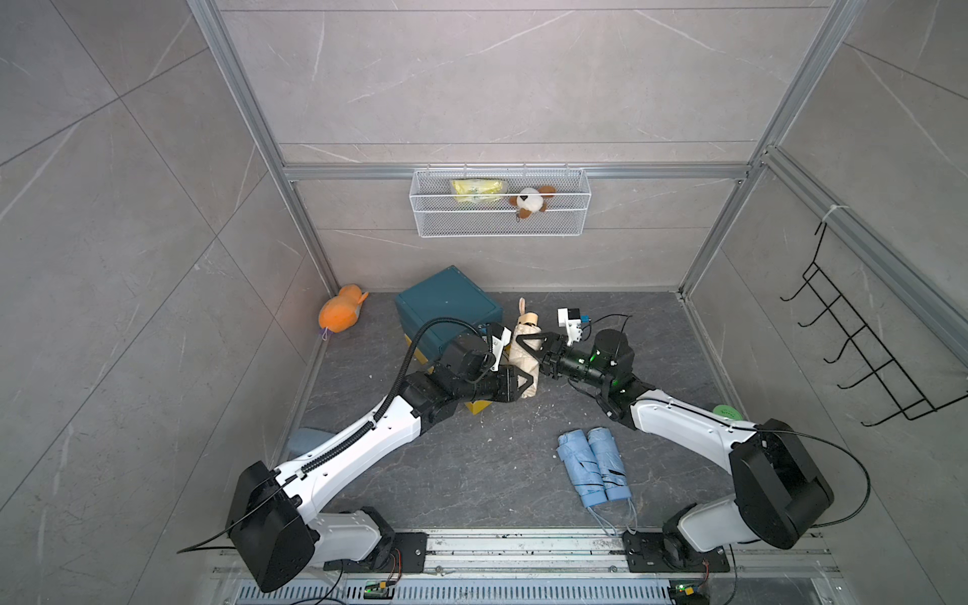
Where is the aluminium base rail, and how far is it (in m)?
(576, 567), 0.746 m
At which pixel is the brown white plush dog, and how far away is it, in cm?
(528, 201), 87.0 cm
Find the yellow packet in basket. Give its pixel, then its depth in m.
(476, 192), 0.853 m
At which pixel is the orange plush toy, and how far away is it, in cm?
(338, 314), 107.6 cm
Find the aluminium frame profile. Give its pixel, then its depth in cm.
(848, 222), 67.9 cm
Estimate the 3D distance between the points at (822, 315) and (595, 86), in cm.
67.9
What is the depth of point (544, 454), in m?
0.884
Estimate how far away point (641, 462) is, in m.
0.876
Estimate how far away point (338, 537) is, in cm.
53.6
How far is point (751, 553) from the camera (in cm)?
76.5
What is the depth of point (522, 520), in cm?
79.6
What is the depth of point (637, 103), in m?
0.836
